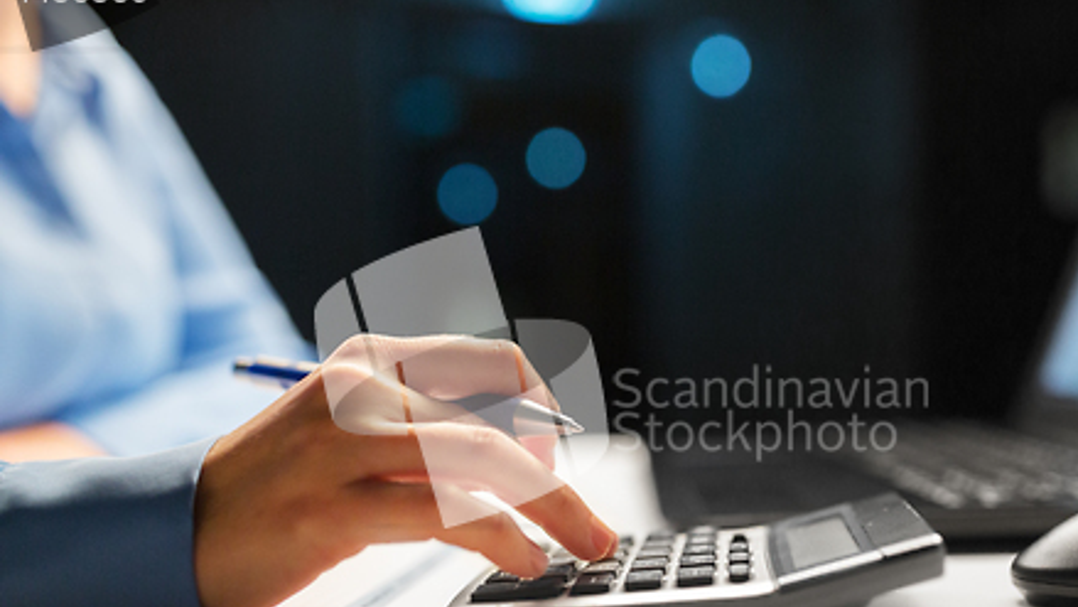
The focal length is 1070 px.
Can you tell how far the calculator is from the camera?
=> about 32.2 centimetres
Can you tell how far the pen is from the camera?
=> about 38.1 centimetres
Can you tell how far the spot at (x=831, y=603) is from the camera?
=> about 30.6 centimetres
